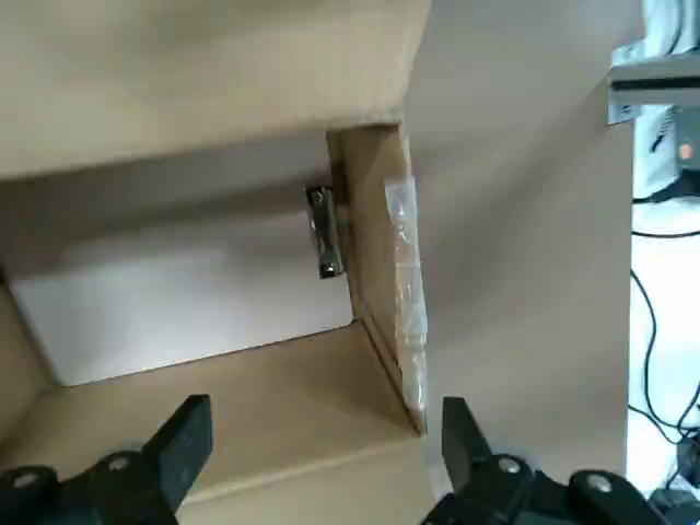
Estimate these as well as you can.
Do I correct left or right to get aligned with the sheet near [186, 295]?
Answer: left
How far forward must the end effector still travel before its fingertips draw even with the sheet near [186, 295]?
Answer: about 0.280 meters
